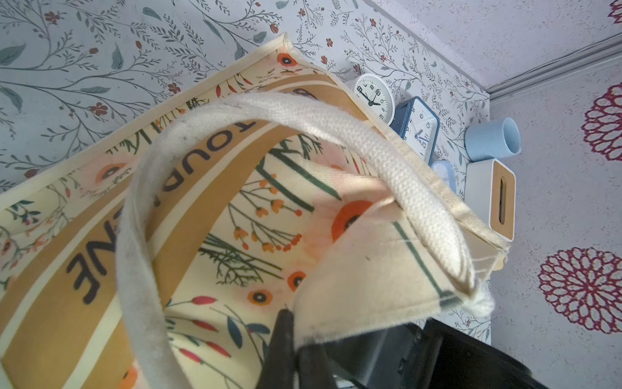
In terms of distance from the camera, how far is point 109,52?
10.55 inches

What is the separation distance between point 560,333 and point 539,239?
209mm

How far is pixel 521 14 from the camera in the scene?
1.806 ft

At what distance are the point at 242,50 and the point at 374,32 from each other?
0.299m

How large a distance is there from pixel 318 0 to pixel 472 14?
0.391 metres

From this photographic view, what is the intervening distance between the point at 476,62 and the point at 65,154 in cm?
93.3

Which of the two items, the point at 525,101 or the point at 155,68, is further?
the point at 525,101

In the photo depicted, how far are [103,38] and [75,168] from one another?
154 millimetres

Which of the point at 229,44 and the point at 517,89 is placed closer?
the point at 229,44

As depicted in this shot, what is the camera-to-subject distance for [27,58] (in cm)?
23.2

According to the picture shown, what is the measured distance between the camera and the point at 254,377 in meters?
0.112

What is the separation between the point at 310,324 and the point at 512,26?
813mm

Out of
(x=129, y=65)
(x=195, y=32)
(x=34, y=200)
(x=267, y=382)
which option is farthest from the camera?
(x=195, y=32)

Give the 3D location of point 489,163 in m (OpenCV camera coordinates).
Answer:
(0.453, -0.076, 0.619)

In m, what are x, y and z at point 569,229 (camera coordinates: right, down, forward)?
(0.642, 0.081, 0.625)

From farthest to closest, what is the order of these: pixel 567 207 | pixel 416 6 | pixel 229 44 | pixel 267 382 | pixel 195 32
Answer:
pixel 567 207, pixel 416 6, pixel 229 44, pixel 195 32, pixel 267 382

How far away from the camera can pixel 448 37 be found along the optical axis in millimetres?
622

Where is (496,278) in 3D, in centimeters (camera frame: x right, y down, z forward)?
(54.3, 23.0, 72.8)

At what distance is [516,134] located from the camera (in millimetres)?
644

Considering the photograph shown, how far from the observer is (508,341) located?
68.0cm

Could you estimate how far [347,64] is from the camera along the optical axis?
1.476ft

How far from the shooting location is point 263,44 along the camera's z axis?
1.201 feet

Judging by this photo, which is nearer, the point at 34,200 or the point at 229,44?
the point at 34,200
